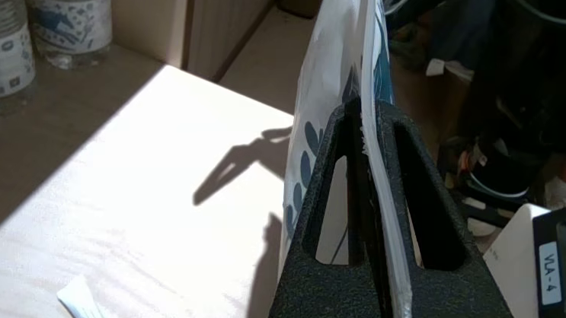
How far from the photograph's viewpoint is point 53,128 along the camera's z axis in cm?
44.3

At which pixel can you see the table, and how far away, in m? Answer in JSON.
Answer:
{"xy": [172, 257], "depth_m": 0.384}

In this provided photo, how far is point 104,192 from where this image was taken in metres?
0.409

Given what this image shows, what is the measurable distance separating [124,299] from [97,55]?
25.2 centimetres

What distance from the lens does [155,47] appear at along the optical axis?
0.522 metres

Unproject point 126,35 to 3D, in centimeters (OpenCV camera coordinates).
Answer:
(-16.1, -12.9, 52.1)

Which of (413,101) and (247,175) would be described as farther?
(413,101)

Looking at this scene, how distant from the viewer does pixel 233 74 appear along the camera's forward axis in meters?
1.625

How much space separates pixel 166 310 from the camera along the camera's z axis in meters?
0.358

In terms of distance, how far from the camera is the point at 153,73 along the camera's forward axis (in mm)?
516

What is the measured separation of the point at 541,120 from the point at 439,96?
4.019ft

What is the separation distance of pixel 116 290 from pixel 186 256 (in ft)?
0.175

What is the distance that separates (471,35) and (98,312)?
1300mm

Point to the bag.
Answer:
(340, 41)

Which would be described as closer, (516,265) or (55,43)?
(516,265)

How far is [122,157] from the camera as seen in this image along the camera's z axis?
0.436 m

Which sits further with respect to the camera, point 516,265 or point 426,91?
point 426,91

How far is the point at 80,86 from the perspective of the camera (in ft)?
1.585

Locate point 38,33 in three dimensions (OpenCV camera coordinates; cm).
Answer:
(-22.5, -11.7, 47.1)
